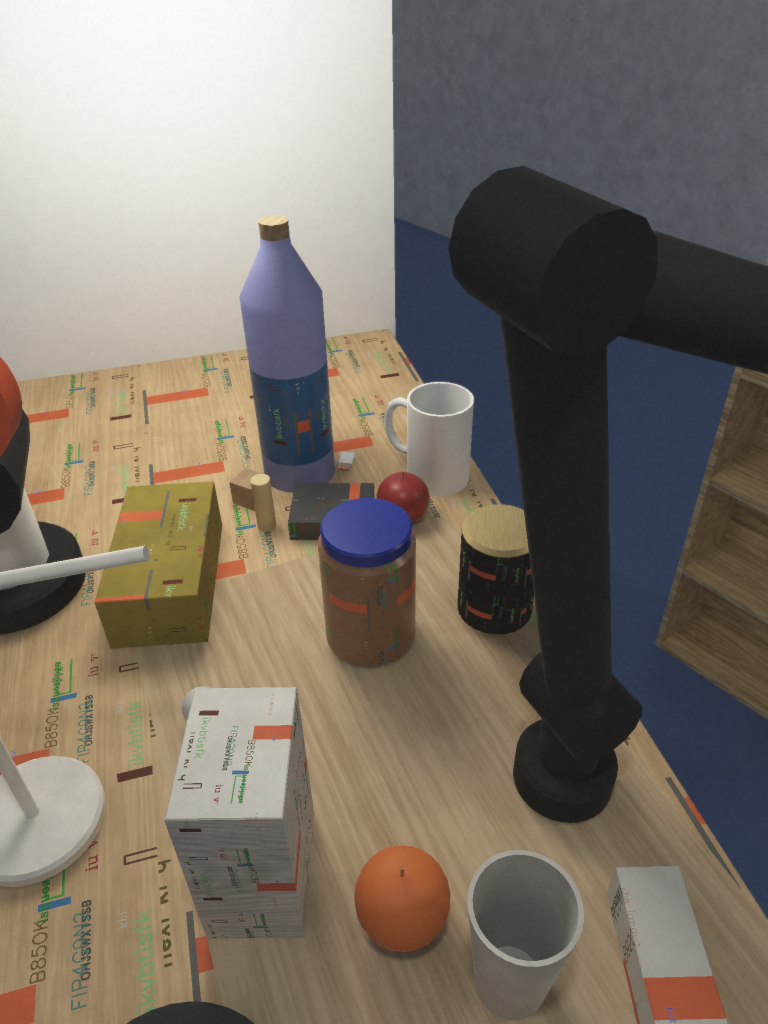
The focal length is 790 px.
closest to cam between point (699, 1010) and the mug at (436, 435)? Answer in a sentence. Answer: Pretty sure it's point (699, 1010).
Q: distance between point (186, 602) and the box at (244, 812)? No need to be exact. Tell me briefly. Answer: Estimated: 0.31 m.
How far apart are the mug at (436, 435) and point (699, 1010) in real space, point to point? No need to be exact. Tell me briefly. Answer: About 0.58 m apart.
